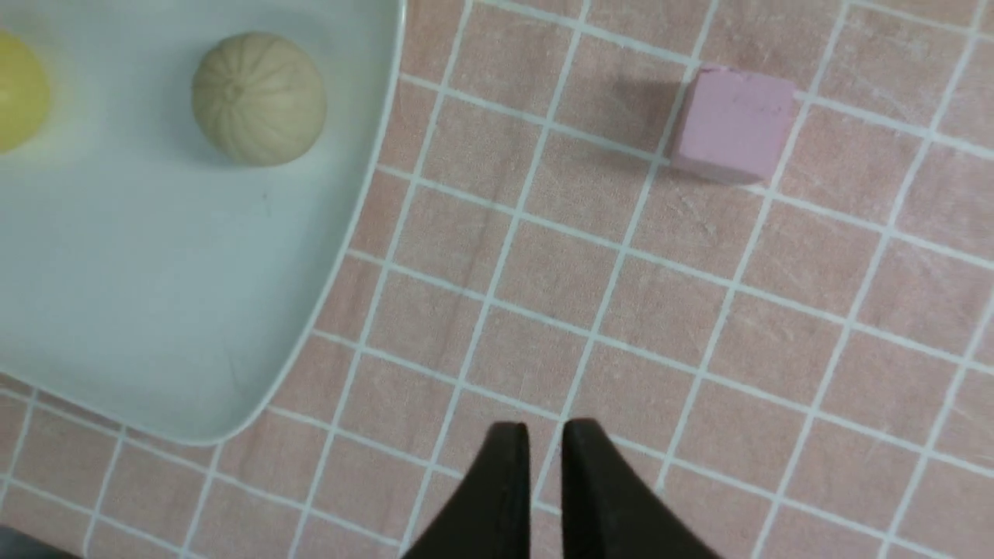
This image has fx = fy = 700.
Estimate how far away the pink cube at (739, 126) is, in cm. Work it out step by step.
Actual size ≈ 3.8 cm
Edges: (682, 112), (786, 139)
Apparent size = √((786 − 682)² + (139 − 112)²) = 107 px
Distance from the camera = focal length × actual size ÷ apparent size = 700 × 3.8 ÷ 107 = 24.9 cm
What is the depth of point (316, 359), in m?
0.32
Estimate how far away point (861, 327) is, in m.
0.29
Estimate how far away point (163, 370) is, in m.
0.33
